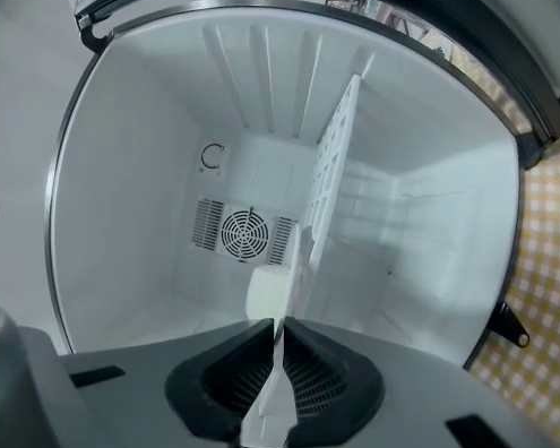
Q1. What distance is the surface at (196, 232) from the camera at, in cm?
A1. 29.1

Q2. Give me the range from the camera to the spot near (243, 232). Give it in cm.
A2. 28.4

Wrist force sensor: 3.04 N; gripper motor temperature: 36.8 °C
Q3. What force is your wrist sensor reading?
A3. 3.04 N

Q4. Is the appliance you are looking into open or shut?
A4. It is open, so its white interior is visible.

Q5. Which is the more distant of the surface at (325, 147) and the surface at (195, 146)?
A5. surface at (195, 146)

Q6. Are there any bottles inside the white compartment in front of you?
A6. No, there are no bottles inside it.

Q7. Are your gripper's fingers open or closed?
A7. My gripper looks closed, with its black fingertips together around a thin white object.

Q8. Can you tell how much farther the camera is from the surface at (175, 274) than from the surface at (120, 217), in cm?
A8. 12.8

